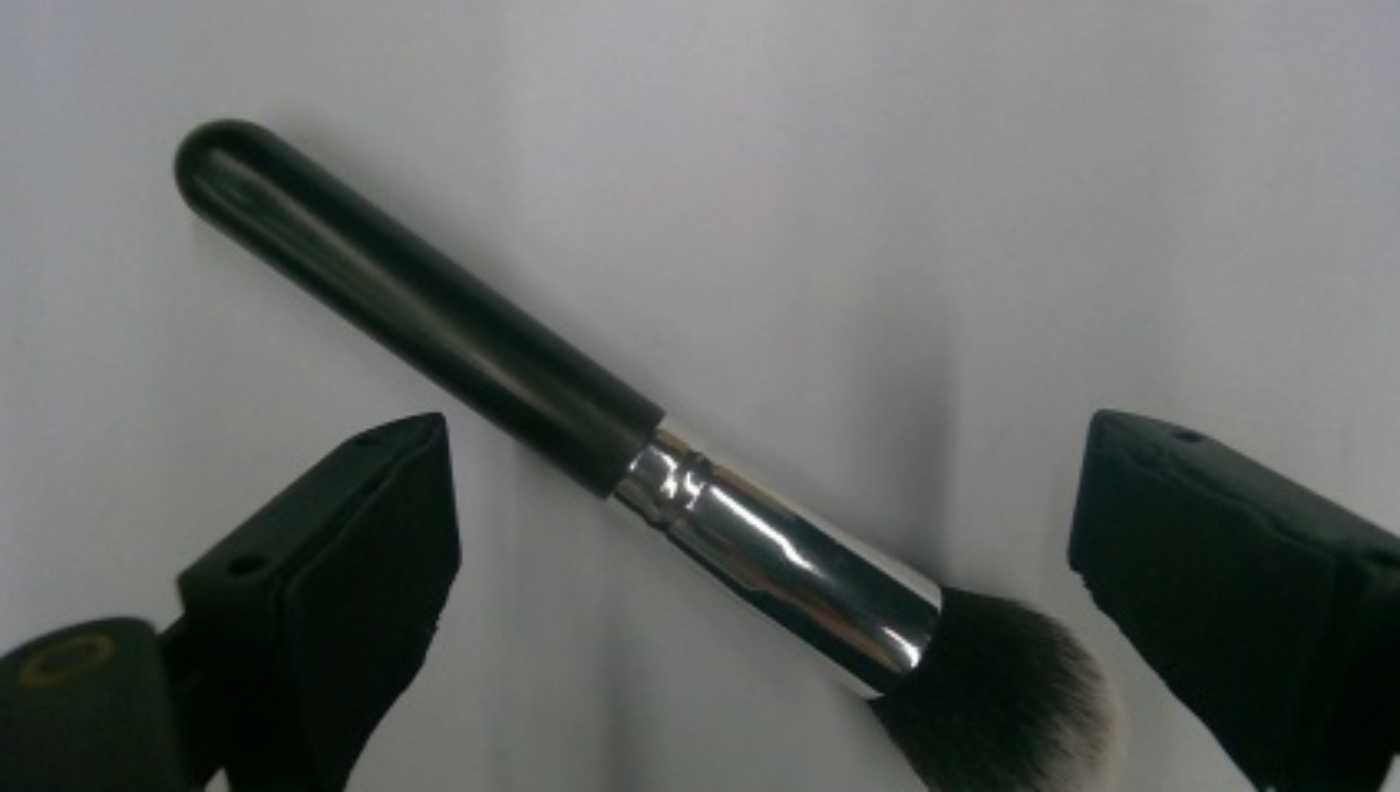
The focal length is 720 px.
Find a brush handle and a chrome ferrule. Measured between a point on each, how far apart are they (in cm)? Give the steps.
Brush handle: at (255, 189), depth ≈ 10.5 cm
Chrome ferrule: at (833, 589), depth ≈ 10.6 cm
Offset across the image ≈ 10.4 cm
Depth offset = 10.6 − 10.5 = 0.1 cm
Total distance = √(offset across the image² + depth offset²) = √(10.4² + 0.1²) = 10.4 cm
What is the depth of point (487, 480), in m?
0.12
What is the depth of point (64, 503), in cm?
12.1
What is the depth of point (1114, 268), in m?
0.12
